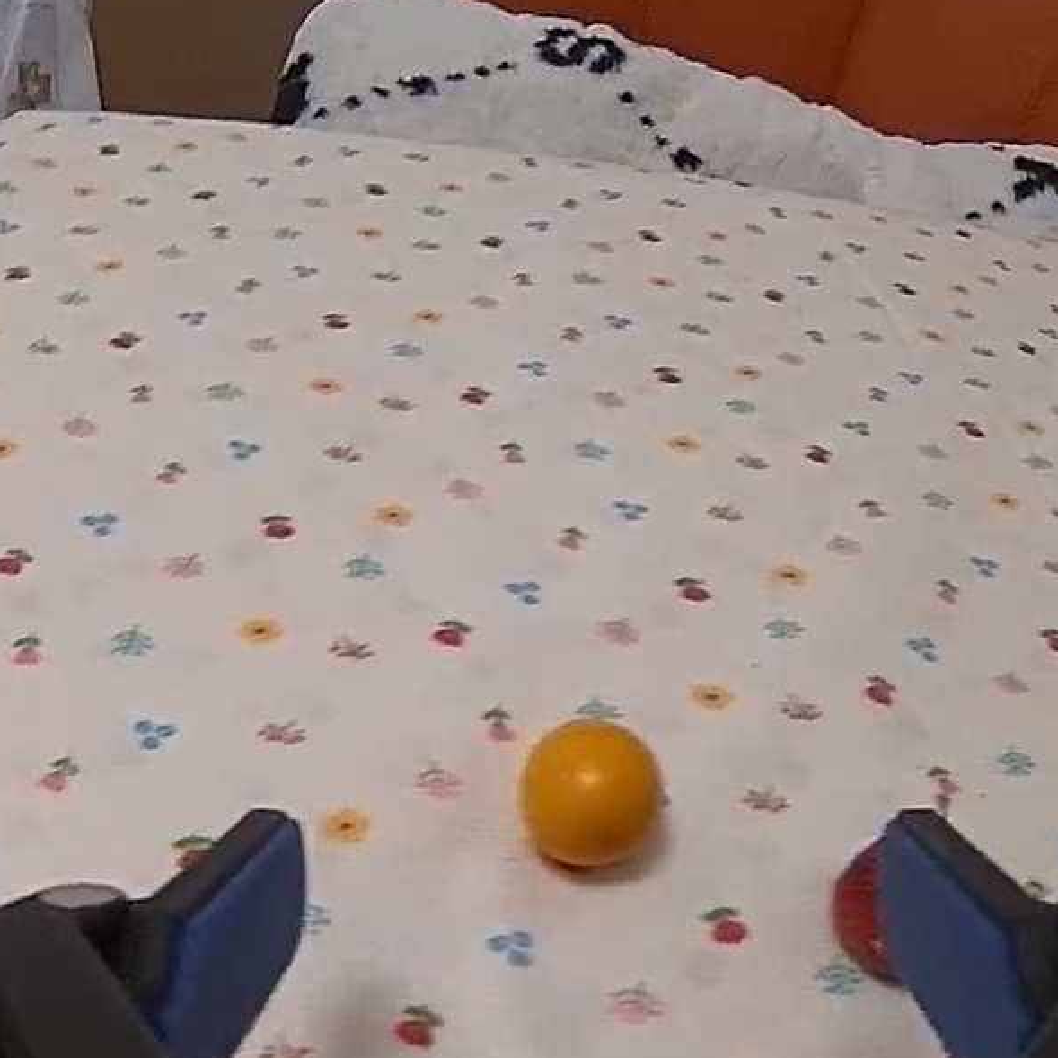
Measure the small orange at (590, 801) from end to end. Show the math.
Physical size ≈ 2.5 cm
Endpoints: (590, 721), (590, 872)
Size in the image = 872 - 721 = 151 px
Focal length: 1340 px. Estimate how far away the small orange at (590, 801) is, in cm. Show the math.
Distance from the camera = focal length × physical size / size in the image = 1340 × 2.5 / 151 = 22.2 cm
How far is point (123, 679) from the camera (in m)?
0.231
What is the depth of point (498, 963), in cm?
20.3
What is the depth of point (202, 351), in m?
0.319
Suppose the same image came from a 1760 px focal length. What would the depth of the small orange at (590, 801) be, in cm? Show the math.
Distance from the camera = focal length × physical size / size in the image = 1760 × 2.5 / 151 = 29.1 cm
